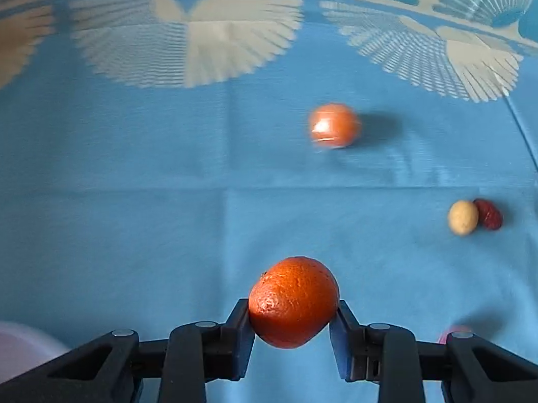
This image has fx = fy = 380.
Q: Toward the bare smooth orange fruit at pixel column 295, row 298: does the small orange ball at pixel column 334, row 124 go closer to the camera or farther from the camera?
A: Closer.
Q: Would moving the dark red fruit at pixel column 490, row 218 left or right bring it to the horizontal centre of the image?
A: Left.
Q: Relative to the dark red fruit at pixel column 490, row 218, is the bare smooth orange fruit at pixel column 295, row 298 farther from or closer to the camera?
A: Closer.
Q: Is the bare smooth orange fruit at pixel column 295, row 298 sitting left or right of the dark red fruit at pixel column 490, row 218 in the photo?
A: Left.
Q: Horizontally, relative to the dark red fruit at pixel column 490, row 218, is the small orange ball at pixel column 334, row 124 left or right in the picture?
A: Left.
